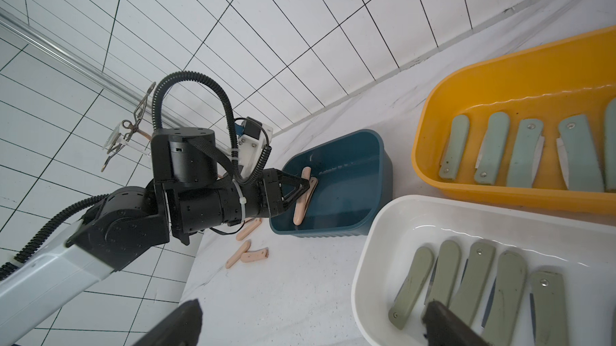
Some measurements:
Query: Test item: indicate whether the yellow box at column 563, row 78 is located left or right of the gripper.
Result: Right.
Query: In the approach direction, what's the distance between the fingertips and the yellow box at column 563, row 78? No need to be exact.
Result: 218 millimeters.
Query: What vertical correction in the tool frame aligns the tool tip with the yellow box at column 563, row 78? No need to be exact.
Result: 73 millimeters up.
